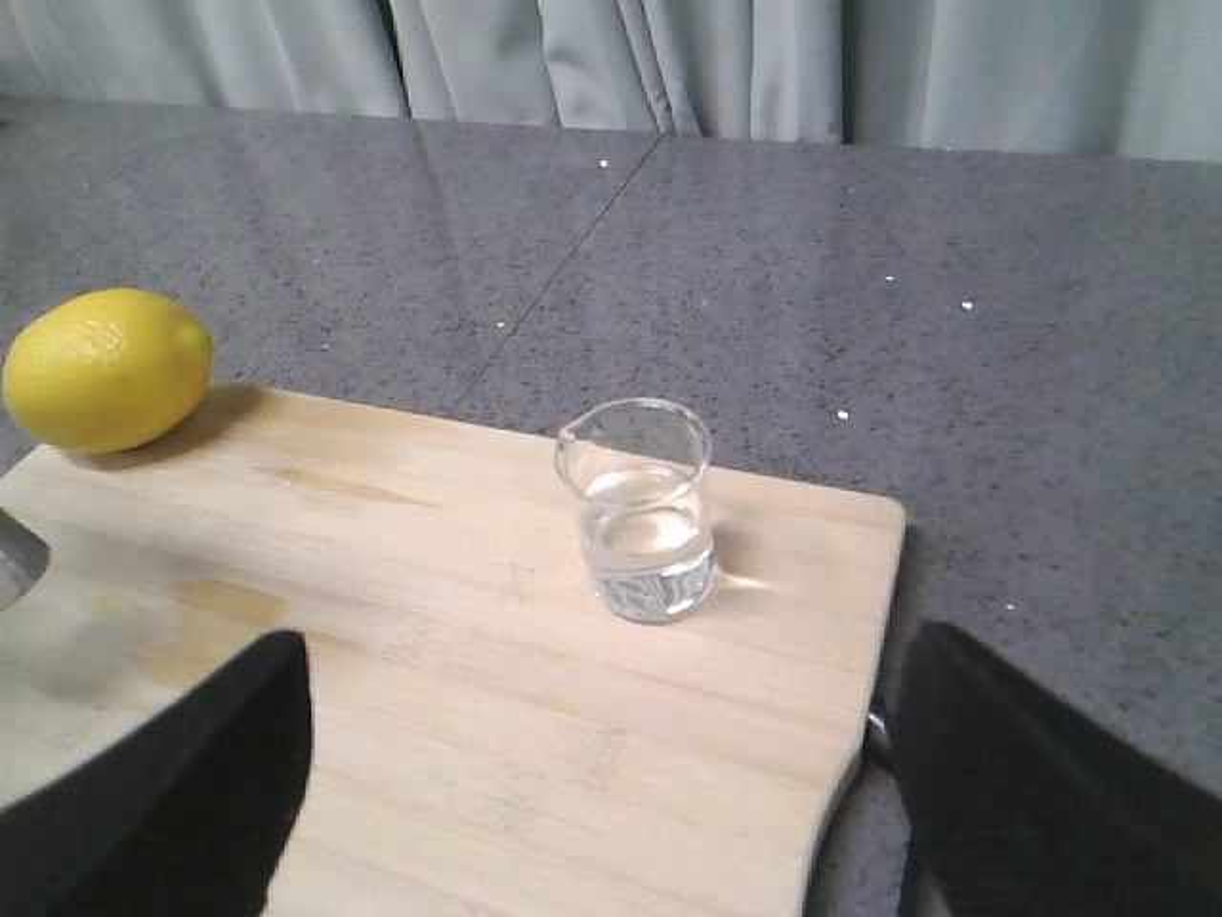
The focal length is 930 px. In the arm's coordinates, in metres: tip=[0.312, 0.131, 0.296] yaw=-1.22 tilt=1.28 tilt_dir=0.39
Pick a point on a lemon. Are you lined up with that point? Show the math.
Lemon: pixel (107, 371)
Where the gripper would land, going straight down: below the image
Gap right in the image ≈ -0.213 m
Gap up in the image ≈ 0.242 m
Image right, in the arm's axes = (cos(yaw), sin(yaw)) = (cos(-1.22), sin(-1.22)) = (0.344, -0.939)
Image up, in the arm's axes = (-sin(yaw), cos(yaw)) = (0.939, 0.344)
Move = gap right * image right + gap up * image up = -0.213 * (0.344, -0.939) + 0.242 * (0.939, 0.344) = (0.154, 0.283) m
New position = tip + move = (0.312, 0.131) + (0.154, 0.283) = (0.466, 0.414) m
Distance to move = sqrt(0.154^2 + 0.283^2) = 0.322 m
Lined up (within 0.02 m)? 0.322 >= 0.02, so no
